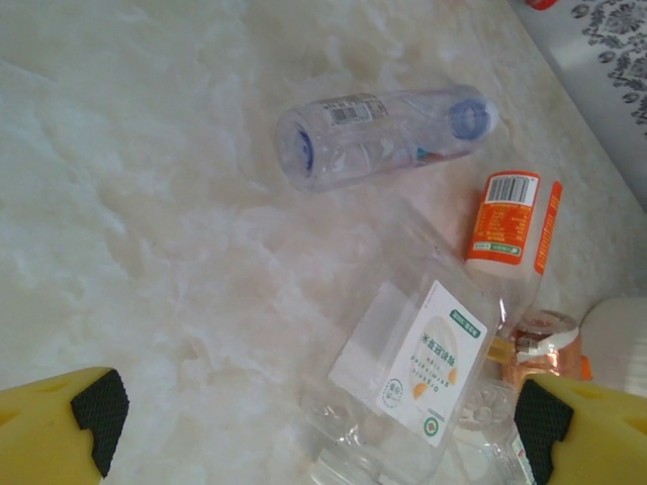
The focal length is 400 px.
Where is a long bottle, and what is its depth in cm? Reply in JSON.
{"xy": [336, 141], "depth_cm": 22.3}
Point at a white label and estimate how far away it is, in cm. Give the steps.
Position in the image: (423, 386)
Opposite edges: (405, 425), (462, 305)
Span in pixels = √((462 - 405)² + (425 - 305)²) = 133 px
True span ≈ 8.5 cm
Distance from the camera = focal length · true span / span in pixels = 400 · 8.5 / 133 = 25.6 cm
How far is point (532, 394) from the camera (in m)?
0.09
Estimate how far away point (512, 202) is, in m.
0.31
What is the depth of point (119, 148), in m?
0.21
